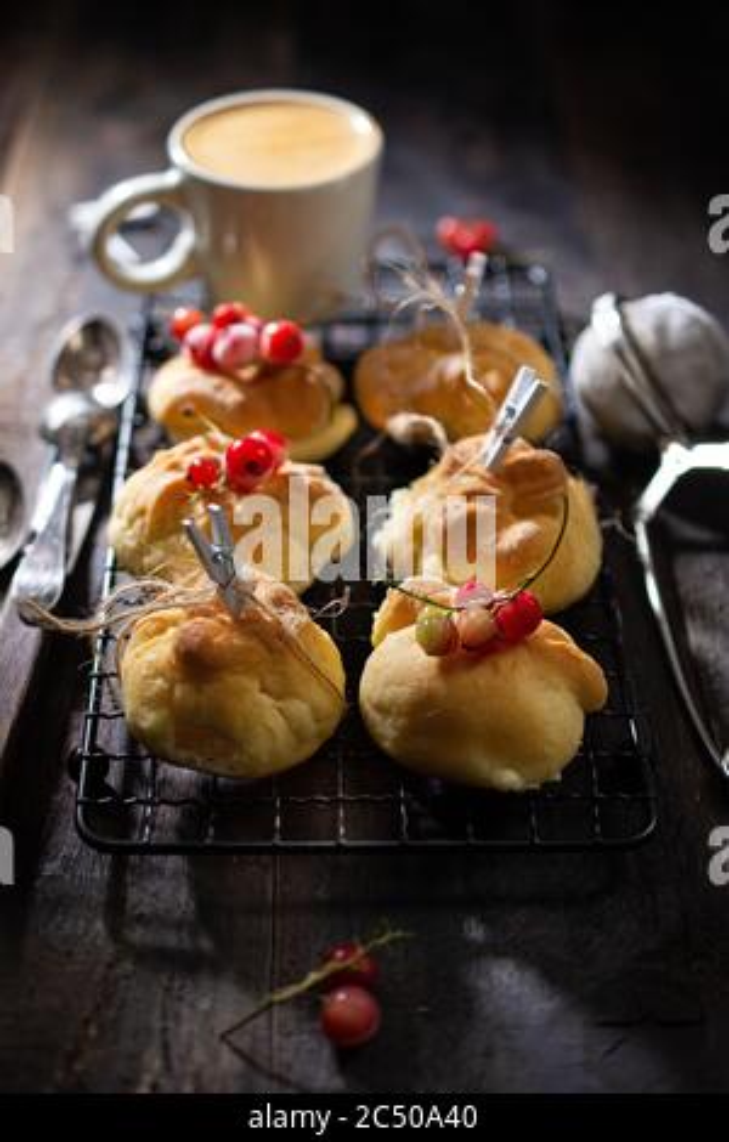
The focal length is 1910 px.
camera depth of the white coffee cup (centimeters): 67
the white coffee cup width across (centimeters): 8
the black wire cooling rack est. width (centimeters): 17
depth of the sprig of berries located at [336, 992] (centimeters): 50
